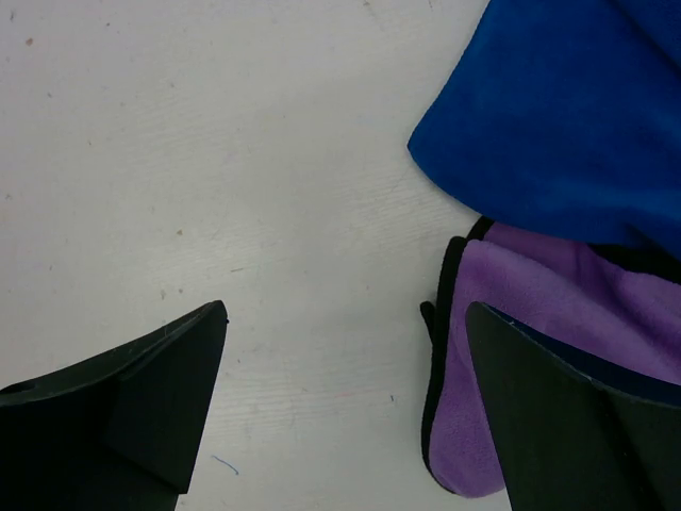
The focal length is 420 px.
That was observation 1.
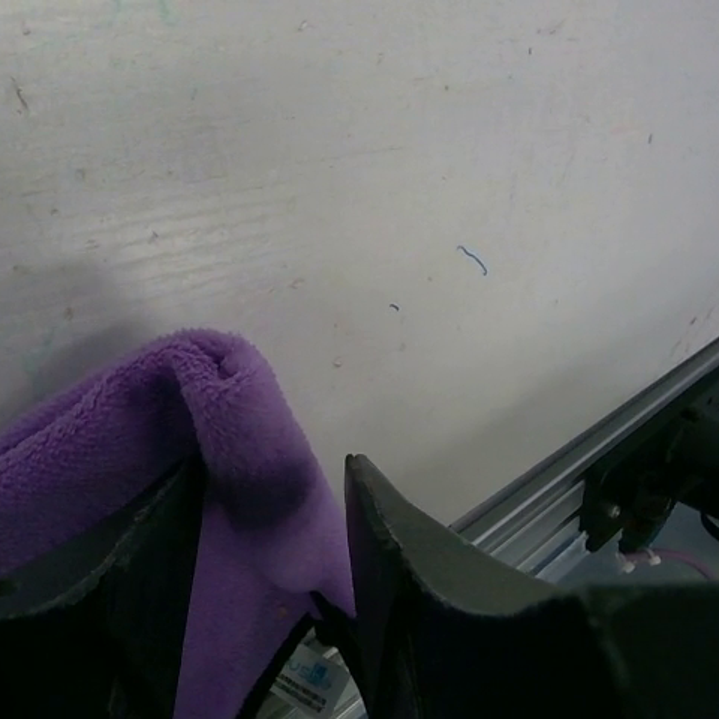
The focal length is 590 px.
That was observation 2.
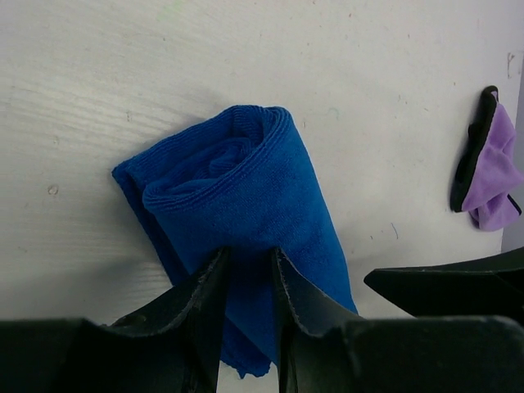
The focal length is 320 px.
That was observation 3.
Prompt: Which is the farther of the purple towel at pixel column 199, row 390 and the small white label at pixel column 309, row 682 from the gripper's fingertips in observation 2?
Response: small white label

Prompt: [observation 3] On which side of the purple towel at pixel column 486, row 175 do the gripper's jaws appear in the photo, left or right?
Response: left

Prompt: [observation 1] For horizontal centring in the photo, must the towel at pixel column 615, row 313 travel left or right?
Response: left

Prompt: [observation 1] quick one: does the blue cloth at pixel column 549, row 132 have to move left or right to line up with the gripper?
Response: left

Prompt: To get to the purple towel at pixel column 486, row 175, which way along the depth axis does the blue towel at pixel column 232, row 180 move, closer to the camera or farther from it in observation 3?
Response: farther

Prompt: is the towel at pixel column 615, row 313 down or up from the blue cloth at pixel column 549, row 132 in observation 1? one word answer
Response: down

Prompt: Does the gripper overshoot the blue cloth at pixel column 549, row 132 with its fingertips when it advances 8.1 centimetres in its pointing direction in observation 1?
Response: no

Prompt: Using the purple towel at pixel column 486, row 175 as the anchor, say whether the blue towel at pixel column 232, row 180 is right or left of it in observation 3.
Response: left

